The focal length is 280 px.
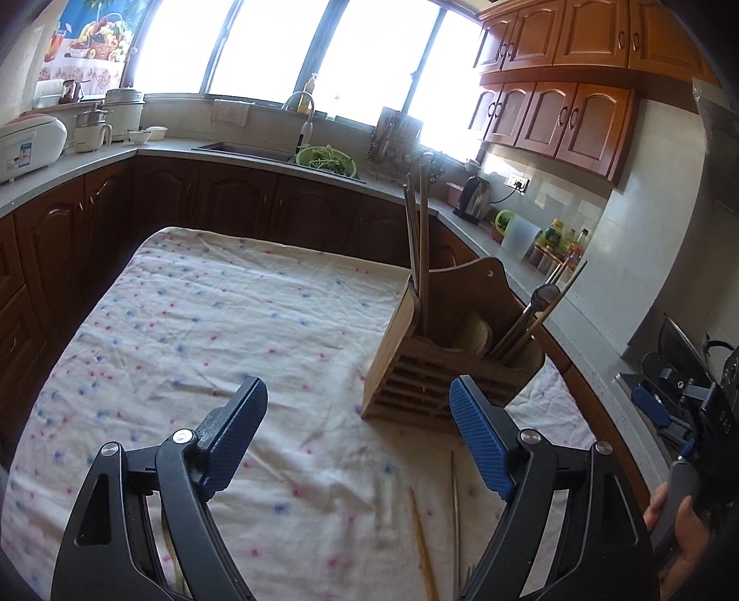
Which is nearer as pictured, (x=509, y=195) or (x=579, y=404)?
(x=579, y=404)

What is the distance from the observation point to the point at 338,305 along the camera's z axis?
43.1 cm

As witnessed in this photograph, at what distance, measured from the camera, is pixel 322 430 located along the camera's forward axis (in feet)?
0.82

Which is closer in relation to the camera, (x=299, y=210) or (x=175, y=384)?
(x=175, y=384)

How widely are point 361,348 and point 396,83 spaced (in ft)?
6.06

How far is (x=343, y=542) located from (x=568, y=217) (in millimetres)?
1461

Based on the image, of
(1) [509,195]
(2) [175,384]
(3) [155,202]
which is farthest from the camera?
(1) [509,195]

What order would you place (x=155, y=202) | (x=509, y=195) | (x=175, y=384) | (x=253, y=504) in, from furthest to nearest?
(x=509, y=195), (x=155, y=202), (x=175, y=384), (x=253, y=504)

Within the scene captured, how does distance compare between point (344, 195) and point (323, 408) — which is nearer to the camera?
point (323, 408)

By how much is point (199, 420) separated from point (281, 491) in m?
0.10

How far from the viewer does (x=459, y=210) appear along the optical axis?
1288 millimetres

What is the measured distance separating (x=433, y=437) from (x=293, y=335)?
205 mm

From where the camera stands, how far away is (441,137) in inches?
65.28

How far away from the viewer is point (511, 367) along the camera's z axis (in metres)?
0.26

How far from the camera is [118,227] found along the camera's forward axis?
2.996 feet

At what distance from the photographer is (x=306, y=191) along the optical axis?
3.632 feet

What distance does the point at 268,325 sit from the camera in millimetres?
346

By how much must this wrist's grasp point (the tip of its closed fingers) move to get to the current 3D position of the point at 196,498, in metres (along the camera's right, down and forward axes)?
(-0.037, 0.011, -0.083)

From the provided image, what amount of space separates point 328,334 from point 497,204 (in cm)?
165.5

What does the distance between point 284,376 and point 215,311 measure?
0.13 metres

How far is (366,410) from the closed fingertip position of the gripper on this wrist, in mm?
162

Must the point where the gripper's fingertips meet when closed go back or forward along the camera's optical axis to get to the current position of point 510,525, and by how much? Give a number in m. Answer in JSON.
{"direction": "back", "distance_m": 0.091}

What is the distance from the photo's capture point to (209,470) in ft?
0.20

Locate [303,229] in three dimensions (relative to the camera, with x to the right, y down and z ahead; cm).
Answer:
(-22.5, -32.2, 120.3)

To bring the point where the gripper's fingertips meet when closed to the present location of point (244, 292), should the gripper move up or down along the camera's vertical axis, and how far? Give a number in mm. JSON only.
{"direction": "up", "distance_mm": 50}

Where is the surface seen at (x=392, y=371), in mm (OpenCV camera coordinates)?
(33, 60, 243)

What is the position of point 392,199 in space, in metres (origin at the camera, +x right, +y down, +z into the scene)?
(0.161, -0.448, 1.169)
